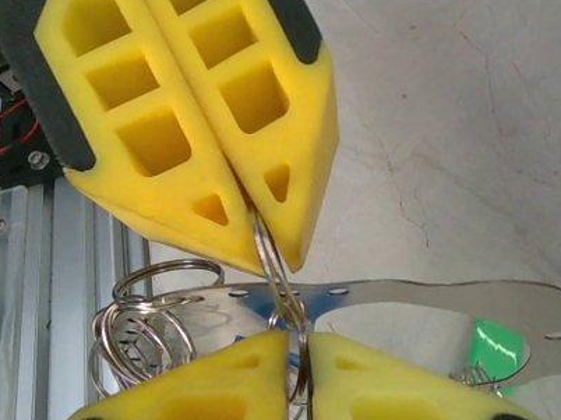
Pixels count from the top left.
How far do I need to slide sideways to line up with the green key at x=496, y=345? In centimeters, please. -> right: 9.4
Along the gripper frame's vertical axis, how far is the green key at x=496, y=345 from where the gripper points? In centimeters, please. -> down: 12.1
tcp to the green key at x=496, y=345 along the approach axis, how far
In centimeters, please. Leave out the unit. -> 12.3
